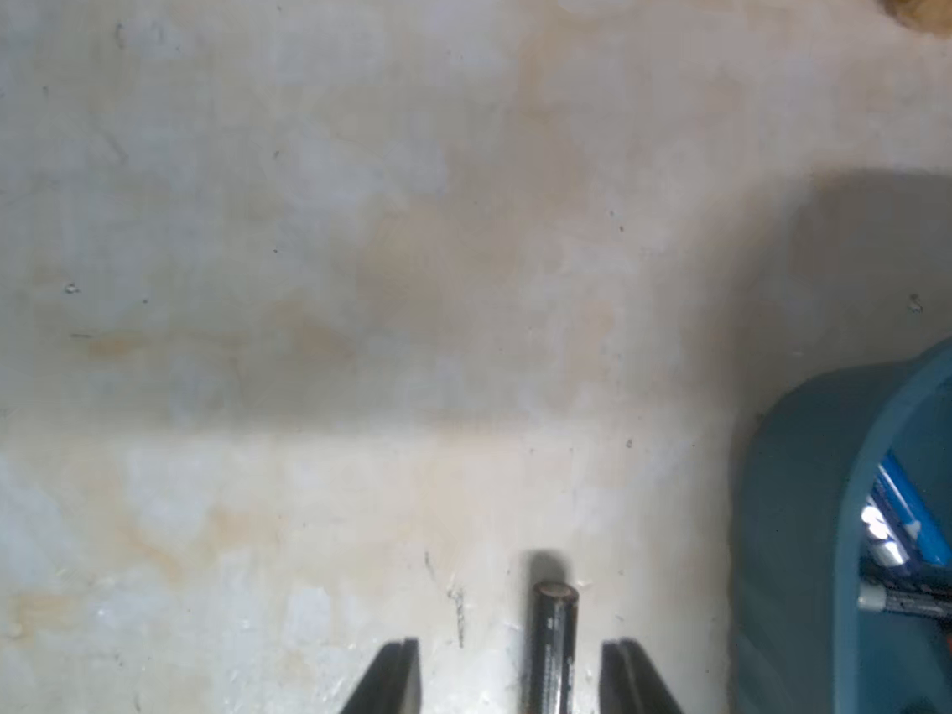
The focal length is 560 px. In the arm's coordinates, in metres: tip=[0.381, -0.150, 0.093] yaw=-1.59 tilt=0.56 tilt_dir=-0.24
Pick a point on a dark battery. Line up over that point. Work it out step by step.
Dark battery: at (553, 622)
Going straight down, the gripper lands at: (489, 547)
Error right in the image ≈ 0.017 m
Error up in the image ≈ -0.017 m
Image right, in the arm's axes = (cos(yaw), sin(yaw)) = (cos(-1.59), sin(-1.59)) = (-0.019, -1.000)
Image up, in the arm's axes = (-sin(yaw), cos(yaw)) = (1.000, -0.019)
Move = error right × image right + error up × image up = 0.017 × (-0.019, -1.000) + (-0.017) × (1.000, -0.019) = (-0.017, -0.017) m
Target = tip + move = (0.381, -0.150) + (-0.017, -0.017) = (0.364, -0.167) m
Length of the move = √((-0.017)² + (-0.017)²) = 0.024 m
Lined up to begin with (within 0.02 m)? 0.024 ≥ 0.02, so no
